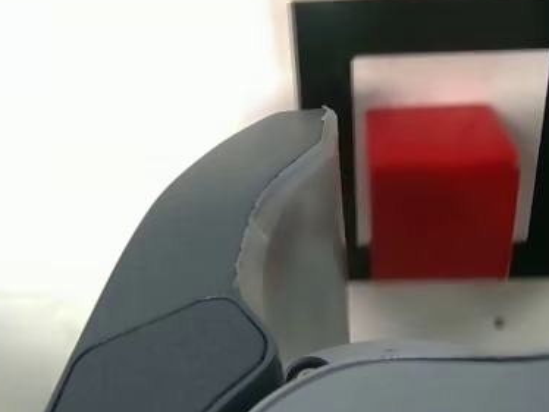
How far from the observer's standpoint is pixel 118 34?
0.180 meters

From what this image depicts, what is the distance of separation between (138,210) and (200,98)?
51mm

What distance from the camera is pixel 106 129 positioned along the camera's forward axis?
0.198 metres

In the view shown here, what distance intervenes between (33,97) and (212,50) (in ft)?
0.208

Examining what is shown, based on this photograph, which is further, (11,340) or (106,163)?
(11,340)

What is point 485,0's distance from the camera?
0.160 m

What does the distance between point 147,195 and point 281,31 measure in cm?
7.7

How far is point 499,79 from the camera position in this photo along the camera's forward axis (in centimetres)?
17.2

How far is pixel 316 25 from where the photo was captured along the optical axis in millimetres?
171

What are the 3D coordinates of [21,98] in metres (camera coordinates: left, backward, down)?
(0.084, -0.196, -0.036)

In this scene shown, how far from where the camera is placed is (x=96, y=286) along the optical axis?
234mm

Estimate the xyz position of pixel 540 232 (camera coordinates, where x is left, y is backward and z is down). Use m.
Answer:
(-0.095, -0.198, 0.010)

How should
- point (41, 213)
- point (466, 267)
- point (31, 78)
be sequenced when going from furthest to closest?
1. point (41, 213)
2. point (31, 78)
3. point (466, 267)

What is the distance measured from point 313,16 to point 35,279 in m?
0.151

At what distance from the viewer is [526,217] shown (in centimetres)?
19.6

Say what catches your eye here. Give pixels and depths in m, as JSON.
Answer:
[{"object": "red cube", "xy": [441, 191], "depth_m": 0.154}]

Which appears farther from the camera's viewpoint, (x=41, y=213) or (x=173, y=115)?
(x=41, y=213)

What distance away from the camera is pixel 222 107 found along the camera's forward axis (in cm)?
18.8
